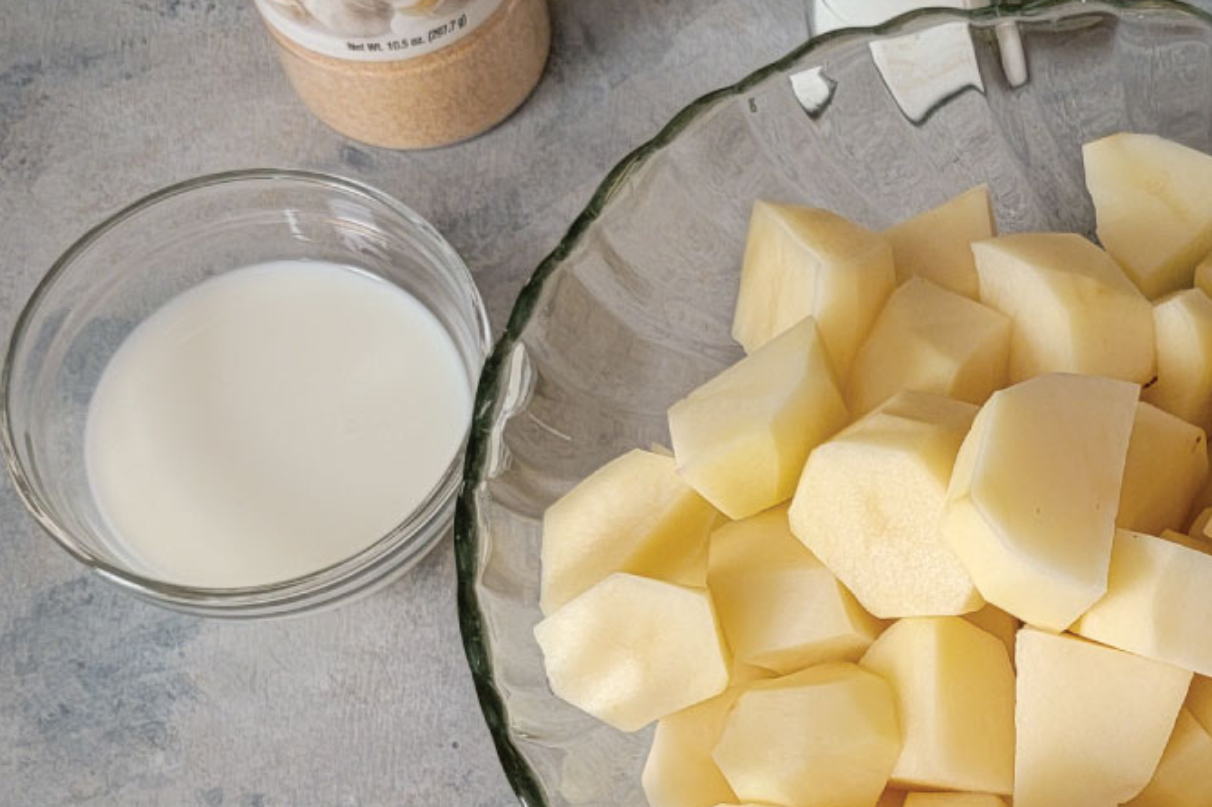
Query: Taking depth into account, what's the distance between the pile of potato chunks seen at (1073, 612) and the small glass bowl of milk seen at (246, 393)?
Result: I'd say 21.1 centimeters.
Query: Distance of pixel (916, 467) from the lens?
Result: 50.6 centimeters, roughly.
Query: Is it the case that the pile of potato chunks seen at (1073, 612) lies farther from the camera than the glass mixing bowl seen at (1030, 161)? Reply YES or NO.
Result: NO.
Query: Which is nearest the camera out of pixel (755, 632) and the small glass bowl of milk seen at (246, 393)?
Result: Pixel (755, 632).
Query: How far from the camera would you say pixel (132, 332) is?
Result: Looks like 62.1 centimeters.
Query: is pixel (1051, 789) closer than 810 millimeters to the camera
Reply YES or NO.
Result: YES.
